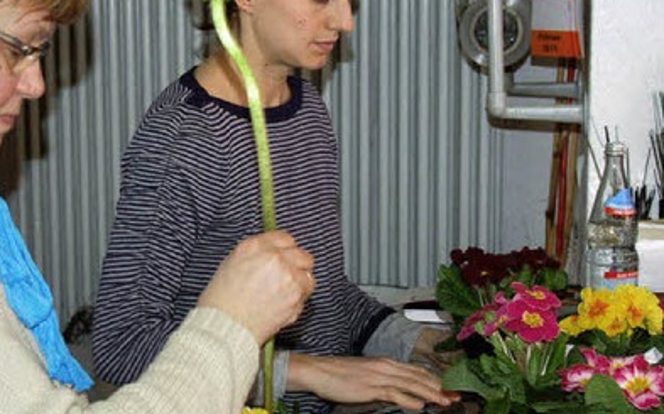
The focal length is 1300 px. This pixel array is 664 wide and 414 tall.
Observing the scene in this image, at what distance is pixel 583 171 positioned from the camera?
2368 mm

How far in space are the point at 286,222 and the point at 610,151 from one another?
20.5 inches

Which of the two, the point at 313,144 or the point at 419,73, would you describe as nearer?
the point at 313,144

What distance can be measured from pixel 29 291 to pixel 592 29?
126 cm

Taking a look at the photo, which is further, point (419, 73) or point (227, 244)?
point (419, 73)

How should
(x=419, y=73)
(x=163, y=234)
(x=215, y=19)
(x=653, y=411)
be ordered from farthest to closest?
1. (x=419, y=73)
2. (x=163, y=234)
3. (x=653, y=411)
4. (x=215, y=19)

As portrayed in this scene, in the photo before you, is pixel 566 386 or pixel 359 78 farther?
pixel 359 78

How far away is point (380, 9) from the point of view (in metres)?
3.62

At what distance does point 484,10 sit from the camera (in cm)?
313

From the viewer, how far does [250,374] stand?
1.15 m

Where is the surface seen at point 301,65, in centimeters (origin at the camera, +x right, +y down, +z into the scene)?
(-5, -22, 202)

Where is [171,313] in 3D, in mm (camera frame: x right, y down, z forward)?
(-214, 142, 1733)

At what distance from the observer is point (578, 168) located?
2.67m

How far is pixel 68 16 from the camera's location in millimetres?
1252

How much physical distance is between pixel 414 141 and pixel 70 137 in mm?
1026

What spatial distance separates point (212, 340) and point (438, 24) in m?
2.59

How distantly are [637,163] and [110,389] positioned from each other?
1891 mm

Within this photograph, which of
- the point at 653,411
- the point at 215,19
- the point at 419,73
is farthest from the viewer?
the point at 419,73

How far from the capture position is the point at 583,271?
2.33m

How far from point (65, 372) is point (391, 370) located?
1.75 ft

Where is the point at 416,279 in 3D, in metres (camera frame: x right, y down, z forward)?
(0.24, 0.21, 3.75)

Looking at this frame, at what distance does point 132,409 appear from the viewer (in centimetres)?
105

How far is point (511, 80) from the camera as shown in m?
3.21
